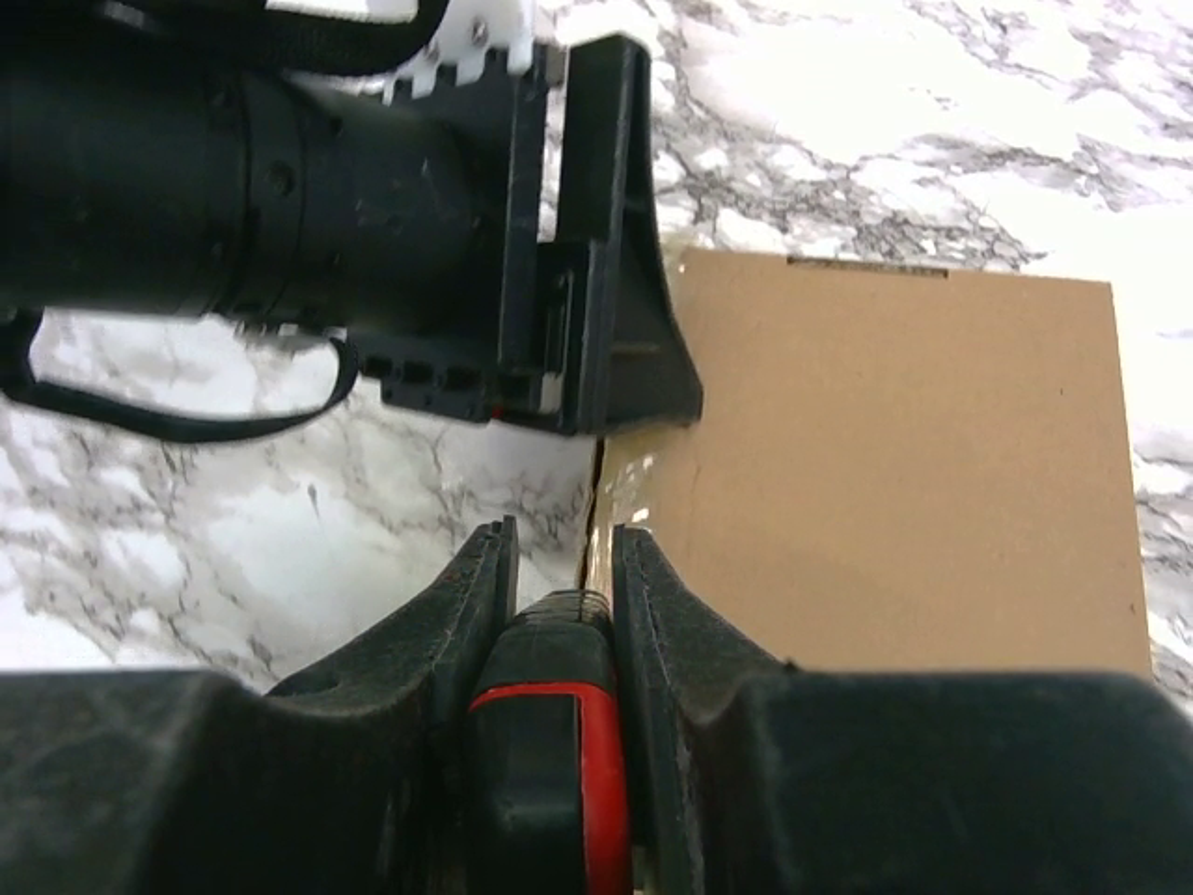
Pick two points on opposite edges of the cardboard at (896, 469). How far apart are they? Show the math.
Actual size ~ 17.9 cm
Endpoints: (605, 447), (1133, 488)
Apparent size = sqrt((1133 - 605)**2 + (488 - 447)**2) = 530 px
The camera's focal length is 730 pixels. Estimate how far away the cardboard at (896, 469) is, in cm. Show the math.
Distance from the camera = focal length * actual size / apparent size = 730 * 17.9 / 530 = 24.7 cm
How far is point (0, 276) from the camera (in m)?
0.119
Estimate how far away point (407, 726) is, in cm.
6.4
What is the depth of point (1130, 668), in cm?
22.7
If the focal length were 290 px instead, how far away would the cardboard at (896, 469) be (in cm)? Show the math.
Distance from the camera = focal length * actual size / apparent size = 290 * 17.9 / 530 = 9.8 cm
